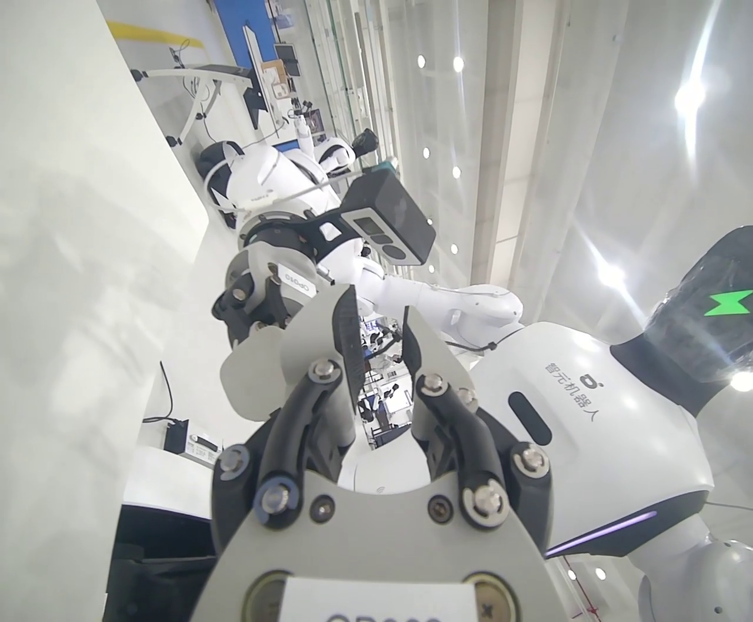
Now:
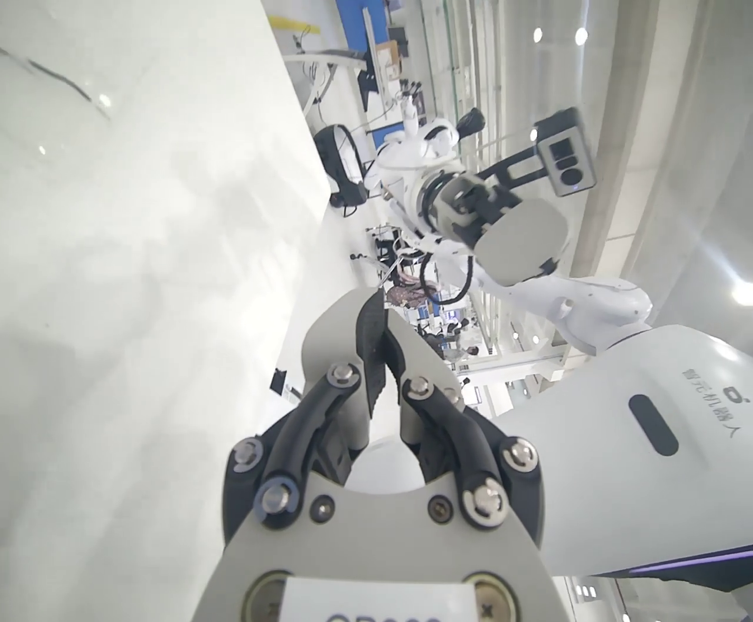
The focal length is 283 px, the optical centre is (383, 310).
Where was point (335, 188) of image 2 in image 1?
[233, 208]
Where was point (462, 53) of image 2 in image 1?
[354, 75]
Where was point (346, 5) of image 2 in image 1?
[229, 21]
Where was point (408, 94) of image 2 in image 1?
[300, 113]
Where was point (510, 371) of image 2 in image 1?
hidden
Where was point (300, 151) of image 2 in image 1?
[162, 177]
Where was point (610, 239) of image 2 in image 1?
[498, 242]
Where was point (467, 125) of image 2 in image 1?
[362, 144]
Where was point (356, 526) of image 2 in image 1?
on the gripper
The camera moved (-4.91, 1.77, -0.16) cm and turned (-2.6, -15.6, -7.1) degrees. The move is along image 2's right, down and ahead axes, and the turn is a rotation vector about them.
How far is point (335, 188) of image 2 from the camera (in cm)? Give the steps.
Same point in image 1: (233, 208)
Lens distortion: small
Without the rotation = (233, 208) rotated by (2.6, 15.6, 7.1) degrees = (332, 191)
Parallax in x = 332 - 335 = -3 px, too small to triangulate
Estimated depth: about 244.6 cm
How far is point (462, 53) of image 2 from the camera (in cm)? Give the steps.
Same point in image 1: (354, 75)
Lens distortion: too large to triangulate
Estimated depth: about 456.8 cm
